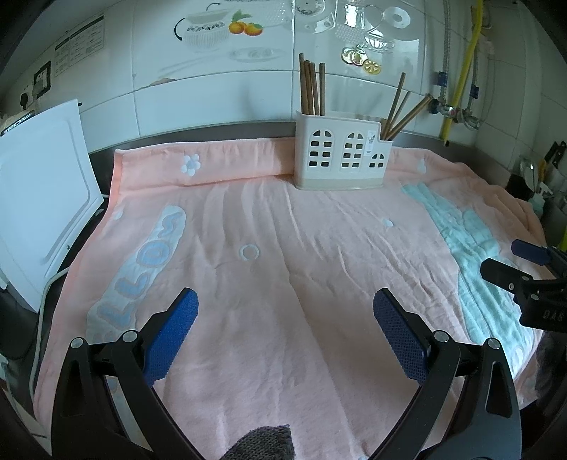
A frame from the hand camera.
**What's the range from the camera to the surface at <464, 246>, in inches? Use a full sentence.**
Looking through the camera, the surface at <464, 246> is about 11 in away.

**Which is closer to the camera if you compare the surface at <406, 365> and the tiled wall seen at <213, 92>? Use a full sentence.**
Of the two, the surface at <406, 365> and the tiled wall seen at <213, 92>, the one nearest the camera is the surface at <406, 365>.

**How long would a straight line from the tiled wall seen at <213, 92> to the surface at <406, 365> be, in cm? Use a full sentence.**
The vector from the tiled wall seen at <213, 92> to the surface at <406, 365> has a length of 47 cm.

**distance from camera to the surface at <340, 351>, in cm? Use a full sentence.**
Relative to the camera, the surface at <340, 351> sits at a depth of 17 cm.

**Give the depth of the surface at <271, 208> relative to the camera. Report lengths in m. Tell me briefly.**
The depth of the surface at <271, 208> is 0.35 m.

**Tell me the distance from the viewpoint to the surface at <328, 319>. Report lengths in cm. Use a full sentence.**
Relative to the camera, the surface at <328, 319> sits at a depth of 20 cm.

